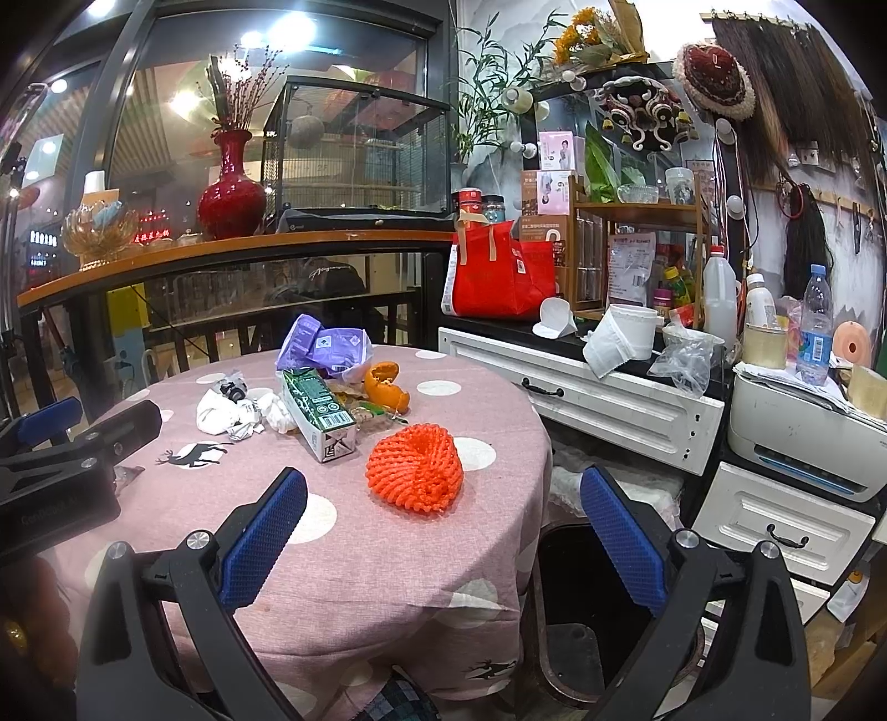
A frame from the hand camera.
- the red bag how wide
I need it in inches.
- The red bag has a width of 11.0 inches.
- Distance between the red bag at (499, 272) and the white cabinet at (582, 389) please
I need it in inches.
- Going straight from the red bag to the white cabinet covers 14.3 inches.
- Depth of the red bag from the viewer in inches?
- The red bag appears at a camera distance of 32.7 inches.
- Check which of the white cabinet and the carton is farther from the camera.
- Comparing how far the white cabinet and the carton are from the camera, the farther is the white cabinet.
- how far between the carton at (319, 411) and the dark bin at (588, 599)
I need it in inches.
- A straight line from the carton to the dark bin would be 22.9 inches long.
- What distance is the dark bin from the camera at in inches?
- The distance between the lens and the dark bin is 19.5 inches.
